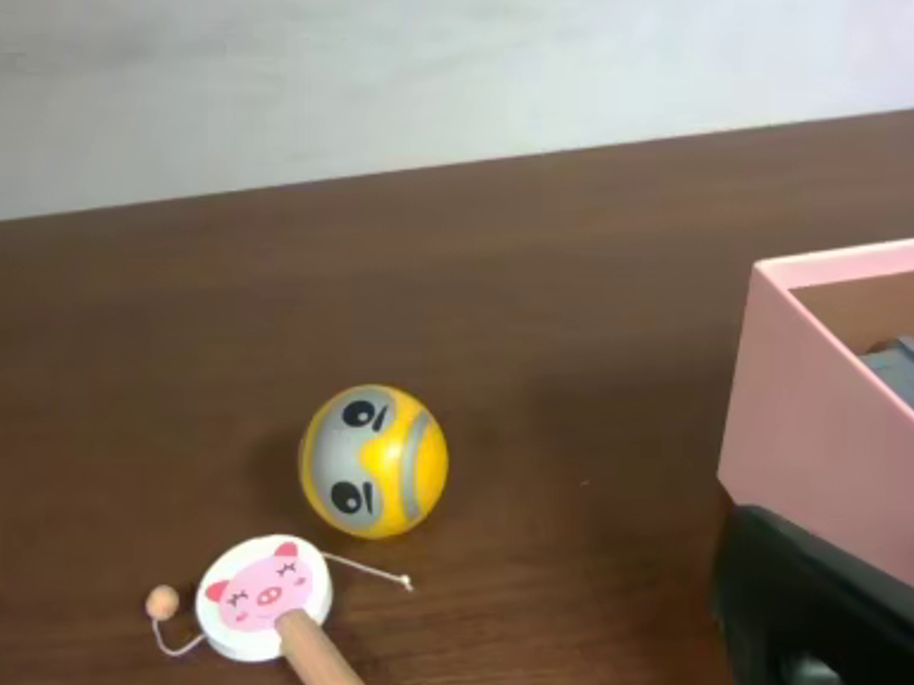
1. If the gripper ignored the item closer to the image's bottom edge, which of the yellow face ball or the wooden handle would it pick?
The yellow face ball.
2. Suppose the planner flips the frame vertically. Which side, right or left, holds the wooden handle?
Left.
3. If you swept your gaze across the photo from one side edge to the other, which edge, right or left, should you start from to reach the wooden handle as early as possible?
Left.
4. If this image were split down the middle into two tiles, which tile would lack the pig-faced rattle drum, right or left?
Right.
